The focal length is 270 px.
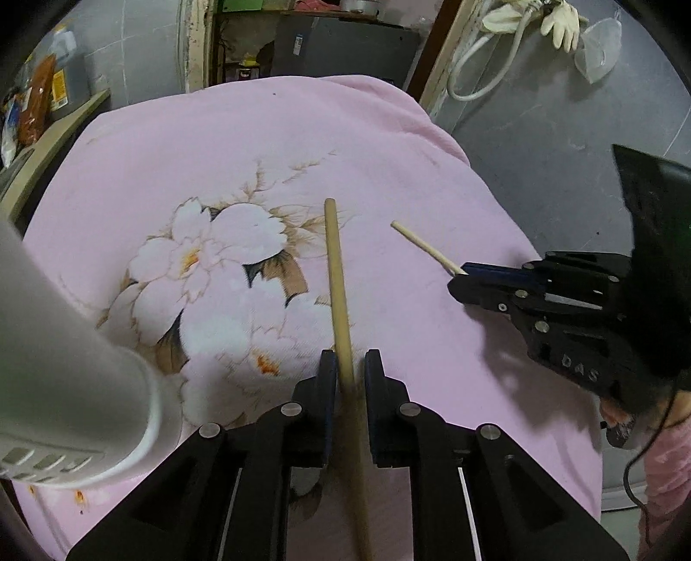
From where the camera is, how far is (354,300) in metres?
0.14

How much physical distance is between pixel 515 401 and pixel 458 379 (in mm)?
48

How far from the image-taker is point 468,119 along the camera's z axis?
0.70 metres

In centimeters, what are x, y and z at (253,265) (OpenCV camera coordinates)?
(-5.1, -1.4, 13.6)

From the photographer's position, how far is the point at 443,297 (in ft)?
0.51

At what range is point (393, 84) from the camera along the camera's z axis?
0.90 m

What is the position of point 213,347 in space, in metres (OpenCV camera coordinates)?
(-0.062, 0.026, 0.110)

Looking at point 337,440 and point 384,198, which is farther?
point 384,198

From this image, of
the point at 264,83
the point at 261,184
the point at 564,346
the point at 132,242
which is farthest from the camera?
the point at 264,83

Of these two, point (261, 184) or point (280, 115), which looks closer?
point (261, 184)

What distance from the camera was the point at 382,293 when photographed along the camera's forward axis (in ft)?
0.49

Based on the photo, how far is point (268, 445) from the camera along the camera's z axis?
61 millimetres

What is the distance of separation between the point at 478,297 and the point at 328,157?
0.16 m

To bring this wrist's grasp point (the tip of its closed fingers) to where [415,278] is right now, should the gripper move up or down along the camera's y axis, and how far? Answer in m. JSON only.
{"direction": "up", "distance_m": 0.042}

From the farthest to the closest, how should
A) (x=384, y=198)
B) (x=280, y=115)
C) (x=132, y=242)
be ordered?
(x=280, y=115) > (x=384, y=198) > (x=132, y=242)

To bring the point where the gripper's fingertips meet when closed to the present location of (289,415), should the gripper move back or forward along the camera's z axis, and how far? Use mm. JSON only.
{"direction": "back", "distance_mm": 55}

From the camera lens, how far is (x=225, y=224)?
0.15 m

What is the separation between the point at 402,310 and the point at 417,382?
1.61 inches

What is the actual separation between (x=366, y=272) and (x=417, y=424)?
0.10 m

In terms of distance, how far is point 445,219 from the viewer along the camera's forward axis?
0.637 feet

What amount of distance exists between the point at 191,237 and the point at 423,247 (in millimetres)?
148

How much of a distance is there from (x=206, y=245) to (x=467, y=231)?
0.19 metres

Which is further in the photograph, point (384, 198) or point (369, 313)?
point (384, 198)

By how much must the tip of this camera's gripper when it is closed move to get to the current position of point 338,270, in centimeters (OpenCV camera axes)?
(-0.5, -4.6, 1.9)

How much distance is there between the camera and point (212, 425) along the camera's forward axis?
0.07 metres

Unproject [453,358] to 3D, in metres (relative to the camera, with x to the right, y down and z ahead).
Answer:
(0.060, 0.038, 0.138)

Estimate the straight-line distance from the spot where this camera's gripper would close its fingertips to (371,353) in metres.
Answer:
0.02
